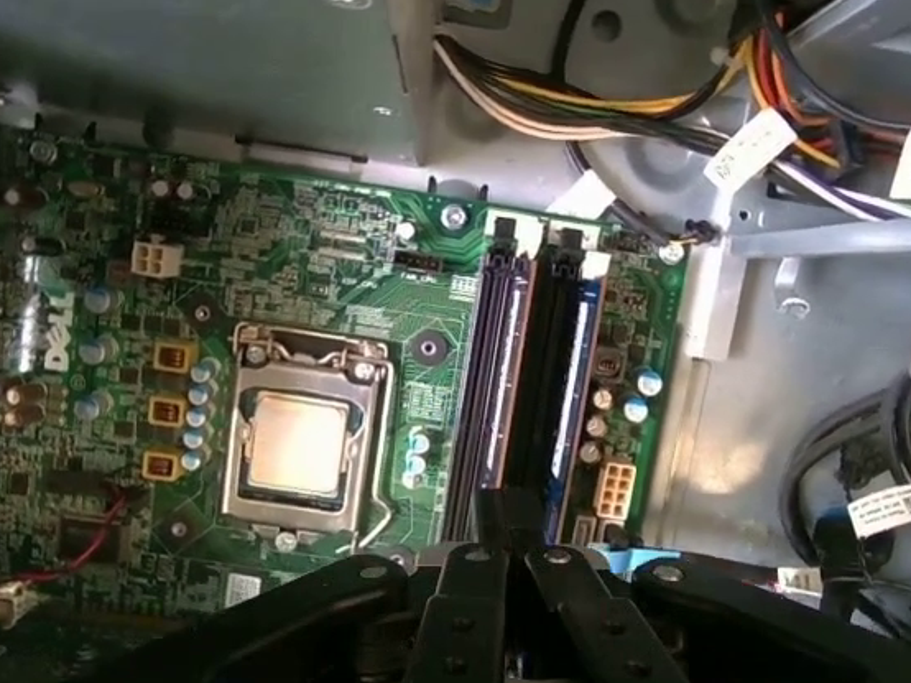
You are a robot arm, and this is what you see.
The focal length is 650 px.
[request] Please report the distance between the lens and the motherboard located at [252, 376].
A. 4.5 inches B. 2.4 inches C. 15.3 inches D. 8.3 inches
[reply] D.
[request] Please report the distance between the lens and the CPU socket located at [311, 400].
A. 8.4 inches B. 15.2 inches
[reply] A.
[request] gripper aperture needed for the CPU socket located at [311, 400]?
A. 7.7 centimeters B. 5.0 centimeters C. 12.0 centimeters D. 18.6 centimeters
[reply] B.
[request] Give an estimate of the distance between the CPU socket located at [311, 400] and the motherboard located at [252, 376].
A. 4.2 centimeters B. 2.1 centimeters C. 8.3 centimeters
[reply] B.
